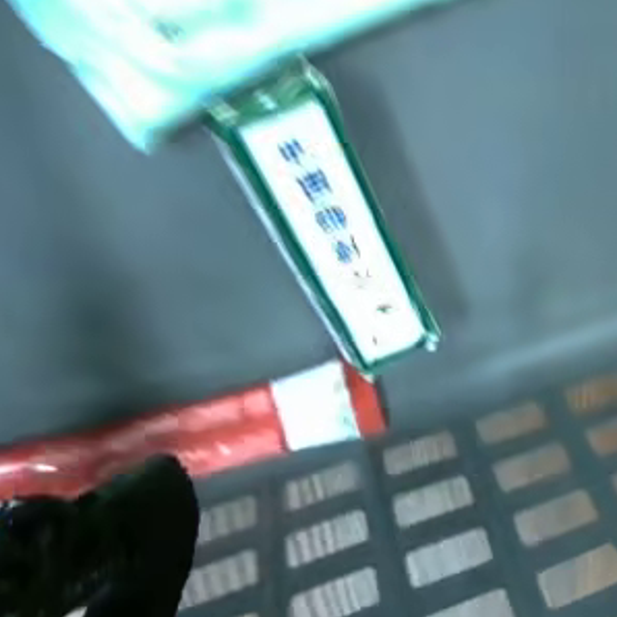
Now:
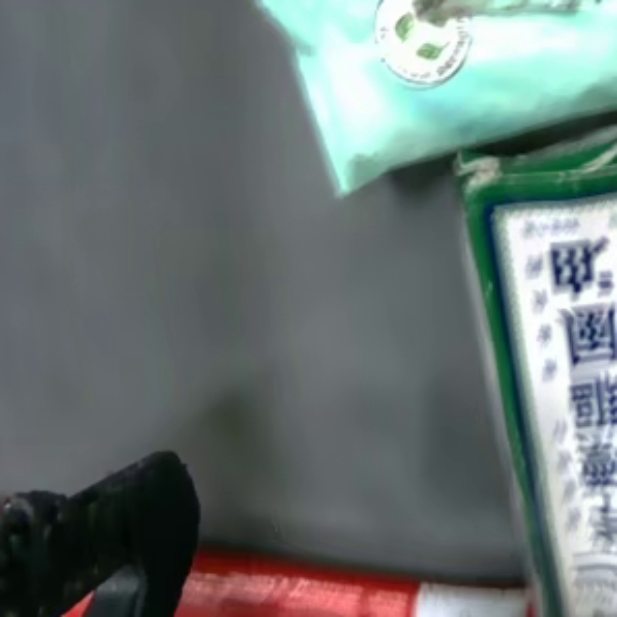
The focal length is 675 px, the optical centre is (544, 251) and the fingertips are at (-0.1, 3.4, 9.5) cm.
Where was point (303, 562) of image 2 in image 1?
[185, 400]
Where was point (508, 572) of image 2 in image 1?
[319, 356]
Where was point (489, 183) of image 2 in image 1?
[231, 117]
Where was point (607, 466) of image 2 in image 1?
[347, 252]
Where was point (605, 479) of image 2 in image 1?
[348, 258]
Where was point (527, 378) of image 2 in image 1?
[289, 217]
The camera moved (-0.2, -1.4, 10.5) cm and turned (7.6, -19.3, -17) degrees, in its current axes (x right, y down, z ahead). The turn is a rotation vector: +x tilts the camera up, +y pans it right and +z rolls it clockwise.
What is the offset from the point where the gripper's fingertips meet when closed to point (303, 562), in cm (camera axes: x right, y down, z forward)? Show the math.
In image 1: (185, 400)
Lens distortion: small
With the camera's turn undone = (185, 400) rotated by (-7.6, 19.3, 17) degrees = (396, 402)
Disparity in y = 402 - 562 = -160 px
Pixels from centre = 402 - 251 = 151 px
Depth = (focal length × move down - pixels from centre × move ahead) / disparity = (675 × (-1.4) - 151 × 10.5) / (-160) = (-945 - 1585.5) / (-160) = -2530.5 / (-160) = 15.8 cm
Right of the camera = (x - centre x) × depth / focal length = (303 - 544) × 15.8 / 675 = -5.6 cm
Down from the camera = (y - centre y) × depth / focal length = (562 - 251) × 15.8 / 675 = 7.3 cm
Offset = (right, down, depth) - fingertips = (-5.6, 7.3, 15.8) - (-0.1, 3.4, 9.5) = (-5.5, 3.9, 6.3) cm
Is that point where the fingertips would close? no
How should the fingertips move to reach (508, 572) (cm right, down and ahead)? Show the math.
In image 1: (319, 356)
Lens distortion: small
With the camera's turn undone = (319, 356) rotated by (-7.6, 19.3, 17) degrees = (516, 405)
Disparity in y = 405 - 572 = -167 px
Pixels from centre = 405 - 251 = 154 px
Depth = (focal length × move down - pixels from centre × move ahead) / disparity = (675 × (-1.4) - 154 × 10.5) / (-167) = (-945 - 1617) / (-167) = -2562 / (-167) = 15.3 cm
Right of the camera = (x - centre x) × depth / focal length = (508 - 544) × 15.3 / 675 = -0.8 cm
Down from the camera = (y - centre y) × depth / focal length = (572 - 251) × 15.3 / 675 = 7.3 cm
Offset = (right, down, depth) - fingertips = (-0.8, 7.3, 15.3) - (-0.1, 3.4, 9.5) = (-0.7, 3.9, 5.8) cm
Is that point where the fingertips would close? no
